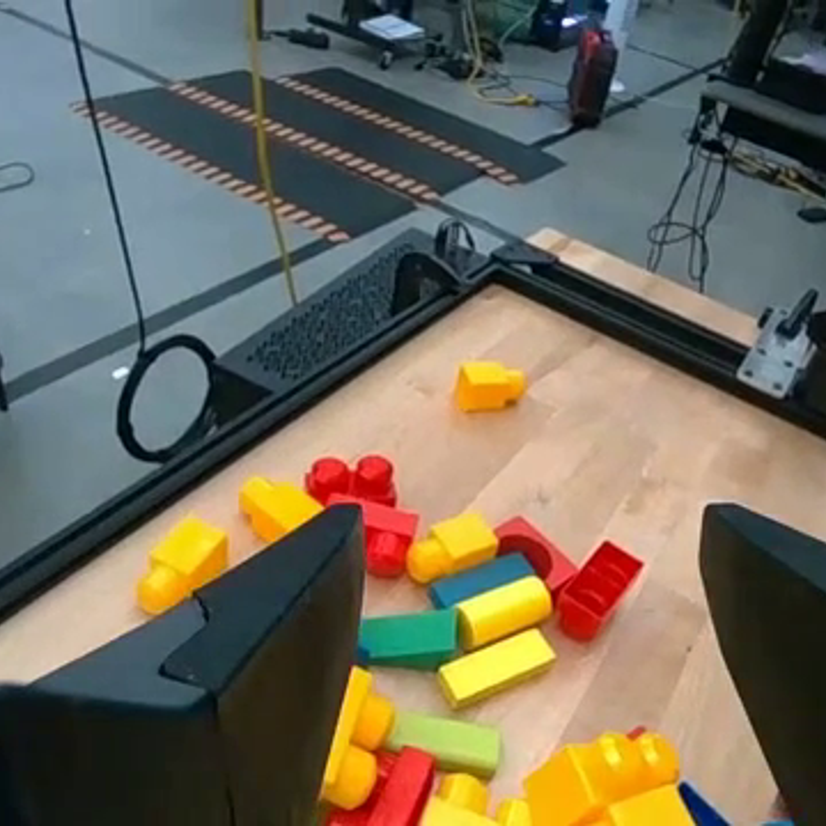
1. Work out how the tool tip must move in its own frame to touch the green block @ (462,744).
Left: 1.2 centimeters, down: 25.1 centimeters, forward: 22.6 centimeters.
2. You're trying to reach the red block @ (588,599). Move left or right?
Right.
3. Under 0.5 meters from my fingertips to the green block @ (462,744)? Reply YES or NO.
YES.
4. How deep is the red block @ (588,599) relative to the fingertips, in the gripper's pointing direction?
32.2 centimeters.
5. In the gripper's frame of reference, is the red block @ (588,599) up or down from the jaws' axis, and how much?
Down: 22.1 centimeters.
